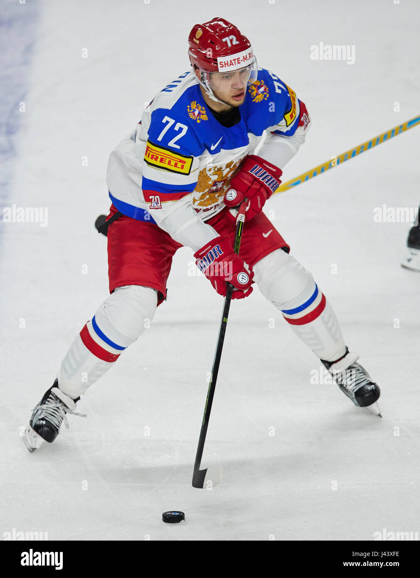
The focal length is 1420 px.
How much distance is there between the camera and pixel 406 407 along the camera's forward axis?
509cm

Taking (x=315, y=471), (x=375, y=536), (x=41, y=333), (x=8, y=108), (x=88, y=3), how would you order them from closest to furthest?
(x=375, y=536), (x=315, y=471), (x=41, y=333), (x=8, y=108), (x=88, y=3)

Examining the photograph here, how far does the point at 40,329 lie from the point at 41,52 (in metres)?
5.20

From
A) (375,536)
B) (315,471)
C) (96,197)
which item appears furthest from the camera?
(96,197)

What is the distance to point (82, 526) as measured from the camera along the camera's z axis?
3.90 meters

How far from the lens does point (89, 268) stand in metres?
7.31

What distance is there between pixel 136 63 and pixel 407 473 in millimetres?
7299

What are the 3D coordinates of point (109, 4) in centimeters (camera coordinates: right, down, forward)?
(-86, -245, 1221)

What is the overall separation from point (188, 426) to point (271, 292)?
24.4 inches

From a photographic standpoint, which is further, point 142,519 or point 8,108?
point 8,108

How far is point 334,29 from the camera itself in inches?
454

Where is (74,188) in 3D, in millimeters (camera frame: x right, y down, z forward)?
(-820, -606, 8578)

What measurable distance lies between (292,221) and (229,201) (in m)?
3.30

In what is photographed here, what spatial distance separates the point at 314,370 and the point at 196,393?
538 millimetres

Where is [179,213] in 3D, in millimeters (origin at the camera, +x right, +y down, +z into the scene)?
(-94, -233, 4352)

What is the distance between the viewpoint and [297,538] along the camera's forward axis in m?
3.72

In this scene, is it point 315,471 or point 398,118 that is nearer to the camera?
point 315,471

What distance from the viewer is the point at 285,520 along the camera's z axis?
3.89 metres

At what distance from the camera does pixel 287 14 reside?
1210 cm

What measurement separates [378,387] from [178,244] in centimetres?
85

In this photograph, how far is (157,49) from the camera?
37.4 ft

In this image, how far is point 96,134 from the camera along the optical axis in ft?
31.6

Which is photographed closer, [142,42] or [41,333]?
[41,333]
